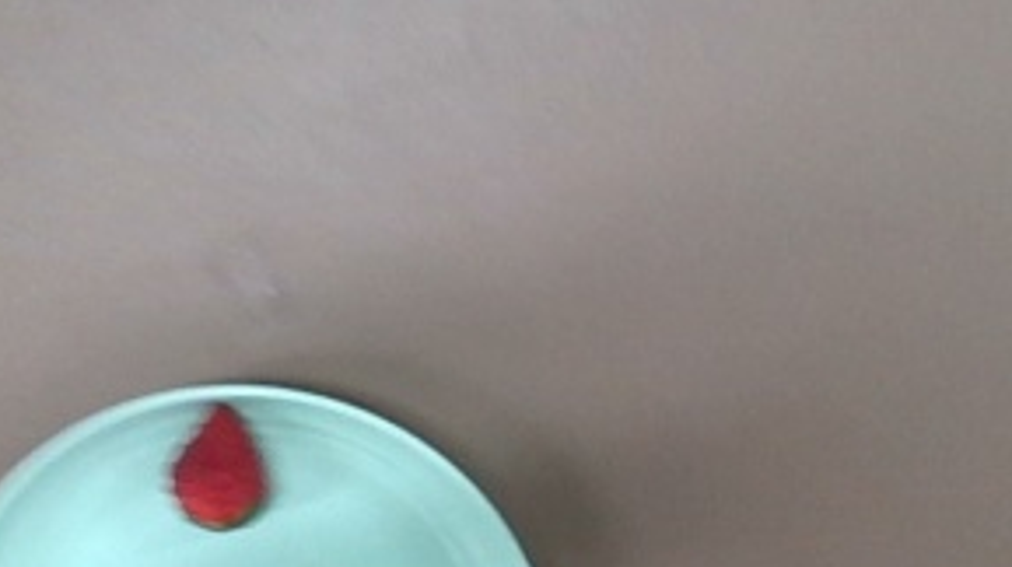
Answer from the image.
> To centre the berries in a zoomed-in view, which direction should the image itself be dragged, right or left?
right
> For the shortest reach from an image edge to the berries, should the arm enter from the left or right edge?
left
